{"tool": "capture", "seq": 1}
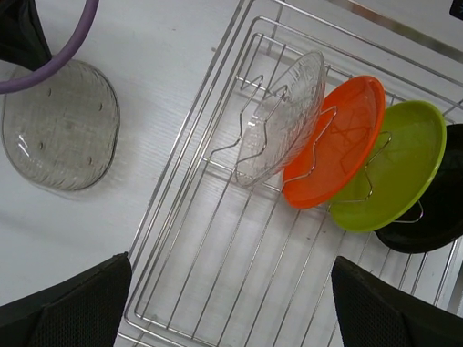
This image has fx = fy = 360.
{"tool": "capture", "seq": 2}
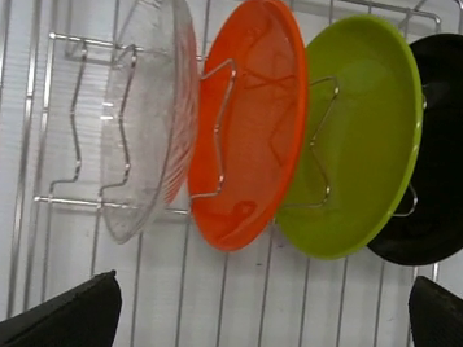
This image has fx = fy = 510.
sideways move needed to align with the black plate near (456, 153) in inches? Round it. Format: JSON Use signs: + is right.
{"right_in": 4}
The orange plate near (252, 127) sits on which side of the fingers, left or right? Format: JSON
{"estimate": "left"}
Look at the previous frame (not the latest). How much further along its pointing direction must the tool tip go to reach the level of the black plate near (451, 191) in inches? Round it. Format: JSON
{"estimate_in": 6}
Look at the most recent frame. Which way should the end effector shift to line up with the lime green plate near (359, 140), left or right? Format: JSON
{"estimate": "right"}
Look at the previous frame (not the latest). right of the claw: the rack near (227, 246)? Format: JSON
{"estimate": false}
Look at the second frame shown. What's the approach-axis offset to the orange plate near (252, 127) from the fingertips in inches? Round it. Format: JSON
{"estimate_in": 6}
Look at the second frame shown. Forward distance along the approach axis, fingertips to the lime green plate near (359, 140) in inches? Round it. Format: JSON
{"estimate_in": 6}
